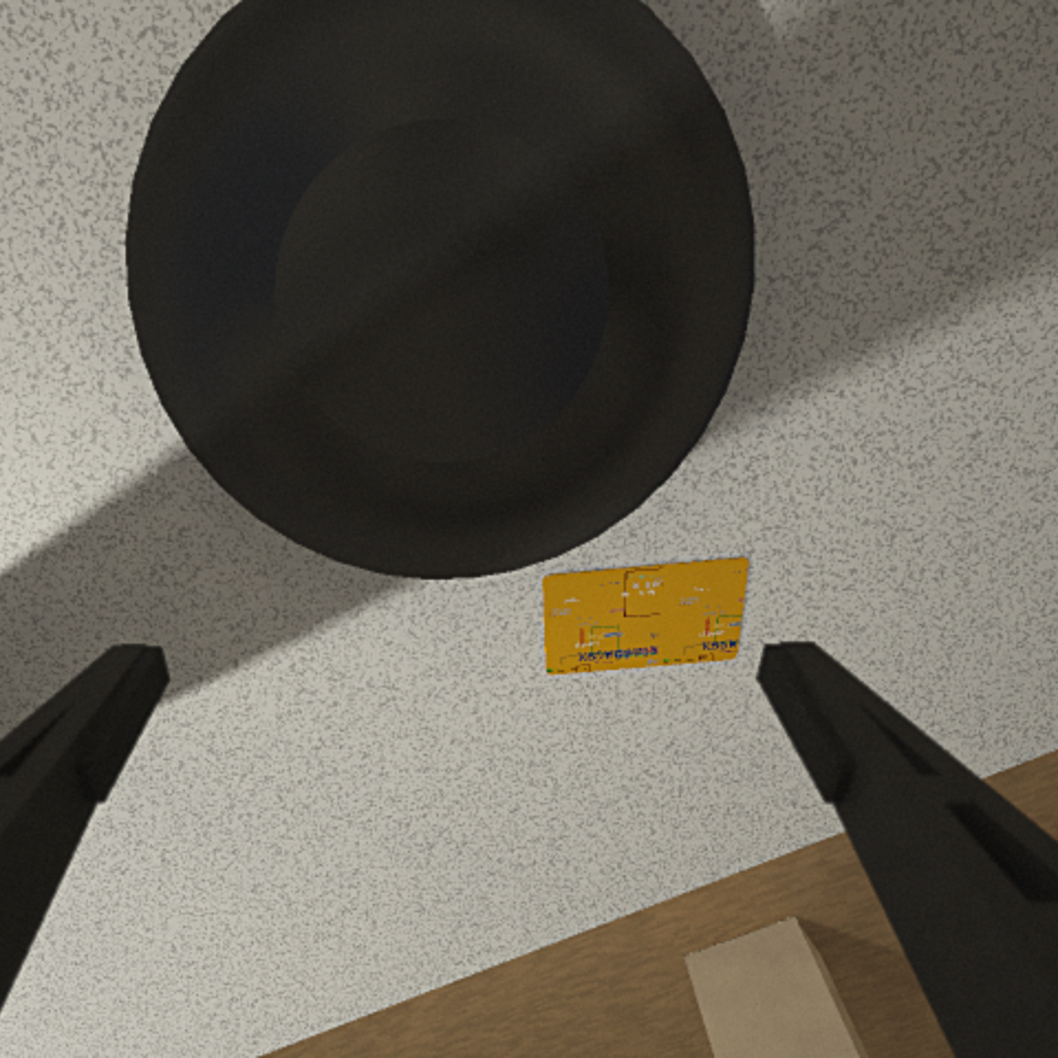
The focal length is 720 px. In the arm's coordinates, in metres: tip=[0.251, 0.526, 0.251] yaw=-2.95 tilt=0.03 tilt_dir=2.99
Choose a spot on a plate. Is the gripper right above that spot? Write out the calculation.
Plate: at (439, 272)
Spot straight below the gripper: (444, 332)
Offset right in the image ≈ -0.001 m
Offset up in the image ≈ 0.021 m
Image right, in the arm's axes = (cos(yaw), sin(yaw)) = (cos(-2.95), sin(-2.95)) = (-0.982, -0.190)
Image up, in the arm's axes = (-sin(yaw), cos(yaw)) = (0.190, -0.982)
Move = offset right · image right + offset up · image up = -0.001 · (-0.982, -0.190) + 0.021 · (0.190, -0.982) = (0.005, -0.020) m
New position = tip + move = (0.251, 0.526) + (0.005, -0.020) = (0.256, 0.506) m
Distance to move = √(0.005² + (-0.020)²) = 0.021 m
Lined up (within 0.02 m)? 0.021 ≥ 0.02, so no
